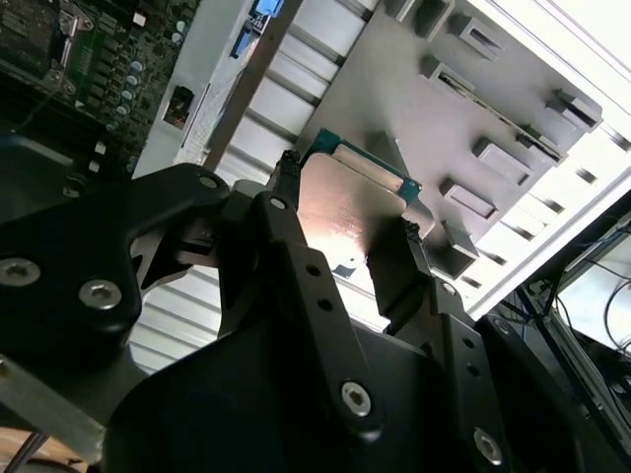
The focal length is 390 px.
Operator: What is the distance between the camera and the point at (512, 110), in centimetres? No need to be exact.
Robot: 34 centimetres
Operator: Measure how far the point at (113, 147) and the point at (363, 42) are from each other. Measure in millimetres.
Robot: 232 millimetres
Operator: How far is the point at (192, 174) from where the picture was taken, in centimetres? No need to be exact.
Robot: 11 centimetres
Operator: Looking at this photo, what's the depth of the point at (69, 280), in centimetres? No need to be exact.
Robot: 6 centimetres
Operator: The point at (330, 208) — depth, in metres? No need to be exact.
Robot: 0.15 metres
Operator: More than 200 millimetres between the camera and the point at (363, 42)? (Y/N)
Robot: Y
